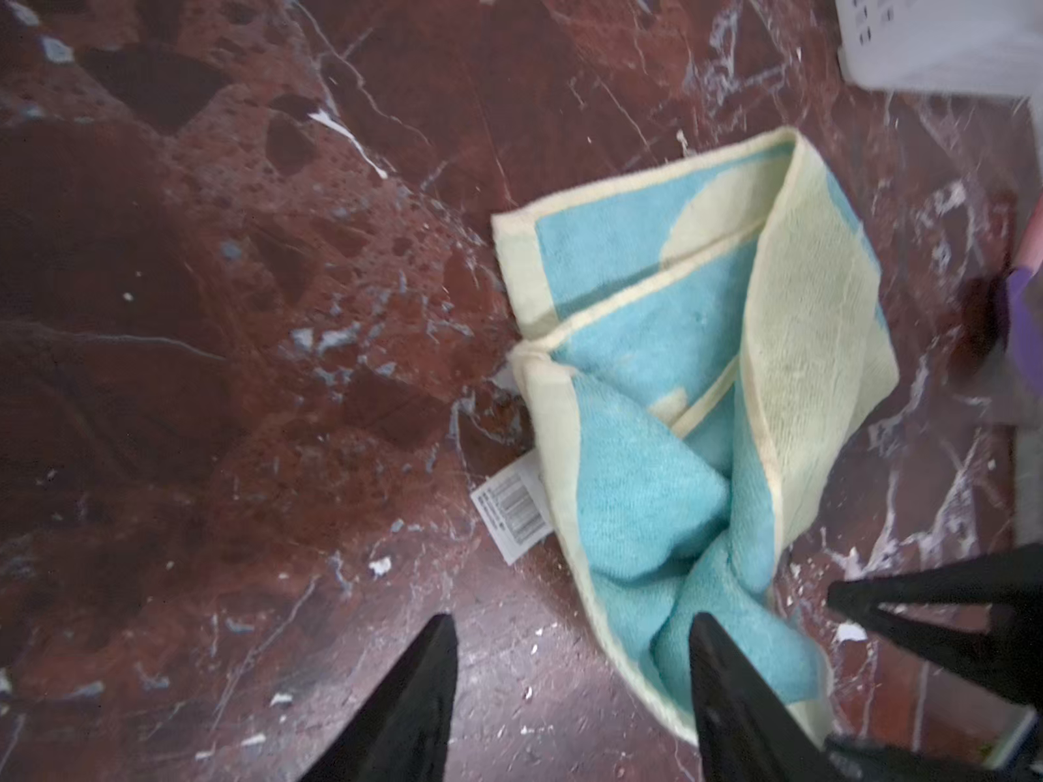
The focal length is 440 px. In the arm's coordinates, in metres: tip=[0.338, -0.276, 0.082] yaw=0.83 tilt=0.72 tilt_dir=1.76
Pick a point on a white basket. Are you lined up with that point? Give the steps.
White basket: at (985, 47)
Spot straight below the gripper: (473, 558)
Gap right in the picture ≈ 0.241 m
Gap up in the picture ≈ 0.225 m
Picture right, in the arm's axes = (cos(yaw), sin(yaw)) = (cos(0.83), sin(0.83)) = (0.675, 0.738)
Picture up, in the arm's axes = (-sin(yaw), cos(yaw)) = (-0.738, 0.675)
Move = gap right · picture right + gap up · picture up = 0.241 · (0.675, 0.738) + 0.225 · (-0.738, 0.675) = (-0.003, 0.330) m
Goal = tip + move = (0.338, -0.276) + (-0.003, 0.330) = (0.335, 0.054) m
Distance to move = √((-0.003)² + 0.330²) = 0.330 m
Lined up (within 0.02 m)? 0.330 ≥ 0.02, so no
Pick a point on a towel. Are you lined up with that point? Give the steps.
Towel: at (703, 362)
Spot straight below the gripper: (473, 558)
Gap right in the picture ≈ 0.104 m
Gap up in the picture ≈ 0.072 m
Picture right, in the arm's axes = (cos(yaw), sin(yaw)) = (cos(0.83), sin(0.83)) = (0.675, 0.738)
Picture up, in the arm's axes = (-sin(yaw), cos(yaw)) = (-0.738, 0.675)
Move = gap right · picture right + gap up · picture up = 0.104 · (0.675, 0.738) + 0.072 · (-0.738, 0.675) = (0.017, 0.125) m
Goal = tip + move = (0.338, -0.276) + (0.017, 0.125) = (0.355, -0.151) m
Distance to move = √(0.017² + 0.125²) = 0.126 m
Lined up (within 0.02 m)? 0.126 ≥ 0.02, so no
